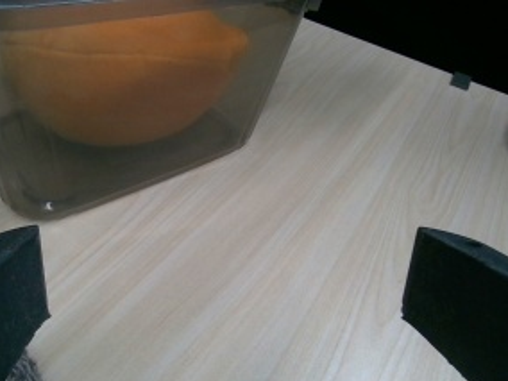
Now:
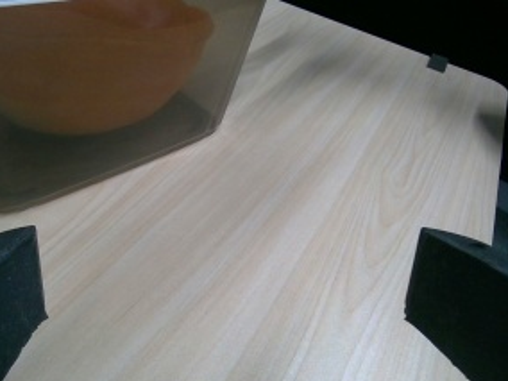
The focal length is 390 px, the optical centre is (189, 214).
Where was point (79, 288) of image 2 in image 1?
[119, 295]
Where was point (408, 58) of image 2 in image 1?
[431, 75]
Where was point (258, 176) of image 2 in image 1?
[287, 189]
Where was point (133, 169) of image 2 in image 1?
[166, 180]
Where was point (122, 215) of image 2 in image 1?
[157, 224]
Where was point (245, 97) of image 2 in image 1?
[273, 112]
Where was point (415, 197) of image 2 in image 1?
[443, 213]
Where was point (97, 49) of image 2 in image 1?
[144, 66]
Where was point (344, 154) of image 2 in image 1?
[371, 169]
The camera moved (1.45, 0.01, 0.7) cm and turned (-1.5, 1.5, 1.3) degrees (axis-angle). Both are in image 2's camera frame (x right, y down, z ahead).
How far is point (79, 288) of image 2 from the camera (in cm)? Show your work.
In image 1: (119, 295)
Lens distortion: small
Corrected for the turn = (119, 295) rotated by (1.5, -1.5, -1.3) degrees = (111, 286)
Shift in x = 111 − 79 = 32 px
Pixels from centre = 111 − 189 = -78 px
Depth = (focal length × move right − pixels from centre × move ahead) / shift = (390 × 1.45 − (-78) × 0.7) / 32 = (565.5 − (-54.6)) / 32 = 620.1 / 32 = 19.4 cm
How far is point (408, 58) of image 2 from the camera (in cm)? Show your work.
In image 1: (431, 75)
Lens distortion: small
Corrected for the turn = (431, 75) rotated by (1.5, -1.5, -1.3) degrees = (416, 60)
Shift in x = 416 − 408 = 8 px, too small to triangulate
Depth by eye ≈ 47.4 cm
